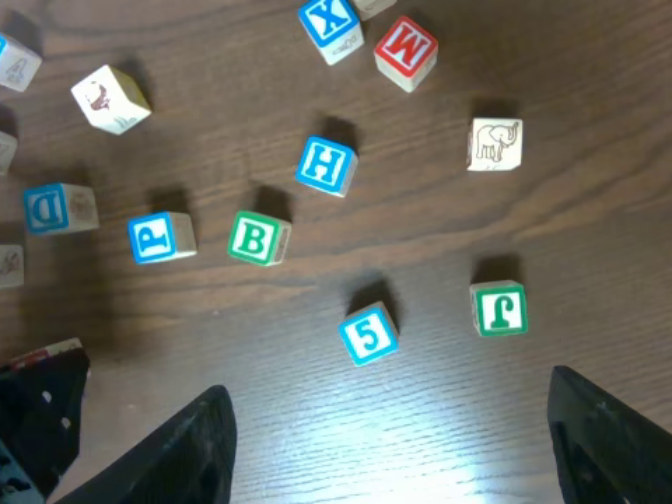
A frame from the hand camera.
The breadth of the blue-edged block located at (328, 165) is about 3.4 centimeters.
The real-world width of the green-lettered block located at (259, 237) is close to 3.7 centimeters.
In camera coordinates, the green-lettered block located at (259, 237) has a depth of 29.4 centimeters.
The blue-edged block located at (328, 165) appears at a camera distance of 29.0 centimeters.
